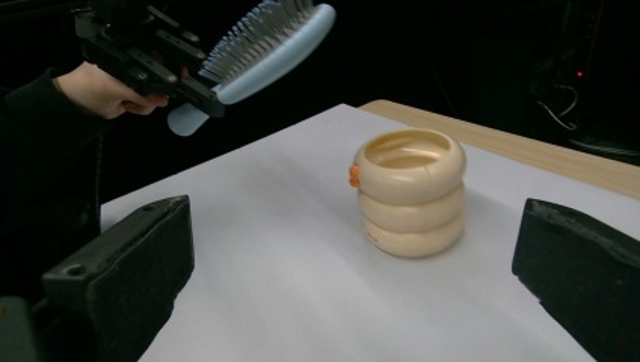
**Reading the image from left to right, which do you come to first, the cream ribbed cup or the light blue hairbrush?**
The light blue hairbrush

**Treating the picture as a map oriented with north at the top, which is further south: the light blue hairbrush or the cream ribbed cup?**
The cream ribbed cup

**Measuring each object's horizontal distance from the right edge of the image, which is closer, the cream ribbed cup or the light blue hairbrush?**
The cream ribbed cup

**If the photo were a map with north at the top, would the light blue hairbrush be north of the cream ribbed cup?**
Yes

